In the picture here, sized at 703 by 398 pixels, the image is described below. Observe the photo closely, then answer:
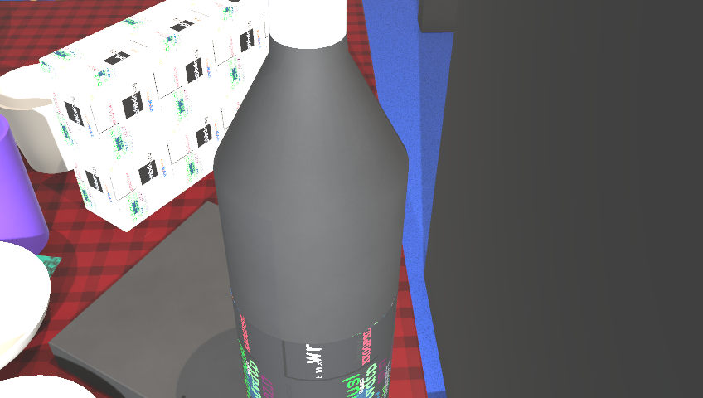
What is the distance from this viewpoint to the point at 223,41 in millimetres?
612

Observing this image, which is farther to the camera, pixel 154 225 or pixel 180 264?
pixel 154 225

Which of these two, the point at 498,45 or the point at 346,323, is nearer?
the point at 346,323

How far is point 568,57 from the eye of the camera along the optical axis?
1.918 ft

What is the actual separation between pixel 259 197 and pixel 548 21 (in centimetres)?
45.1

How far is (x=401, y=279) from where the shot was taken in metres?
0.56

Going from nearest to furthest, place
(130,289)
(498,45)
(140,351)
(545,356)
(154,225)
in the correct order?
(140,351) < (130,289) < (154,225) < (545,356) < (498,45)

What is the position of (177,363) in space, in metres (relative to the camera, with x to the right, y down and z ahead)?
(-0.119, 0.113, 0.463)

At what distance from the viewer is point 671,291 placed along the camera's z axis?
0.42 meters

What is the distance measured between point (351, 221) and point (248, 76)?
0.42 metres

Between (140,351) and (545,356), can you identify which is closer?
(140,351)

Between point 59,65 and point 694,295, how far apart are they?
47.0cm

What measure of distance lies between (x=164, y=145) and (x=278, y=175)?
360mm

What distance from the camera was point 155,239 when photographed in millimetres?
597

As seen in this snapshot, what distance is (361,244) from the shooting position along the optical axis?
0.29 metres

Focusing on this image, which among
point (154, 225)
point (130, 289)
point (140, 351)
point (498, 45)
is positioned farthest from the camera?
point (498, 45)

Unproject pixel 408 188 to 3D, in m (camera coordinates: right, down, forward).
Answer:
(0.136, -0.025, 1.618)

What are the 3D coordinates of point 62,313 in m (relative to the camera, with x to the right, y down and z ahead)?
(-0.227, 0.090, 0.532)

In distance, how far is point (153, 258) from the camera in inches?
21.22

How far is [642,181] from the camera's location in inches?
18.07

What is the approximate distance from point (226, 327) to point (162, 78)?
22.0 centimetres

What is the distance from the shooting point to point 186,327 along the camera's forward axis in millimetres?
487

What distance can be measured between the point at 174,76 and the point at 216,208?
0.387 ft
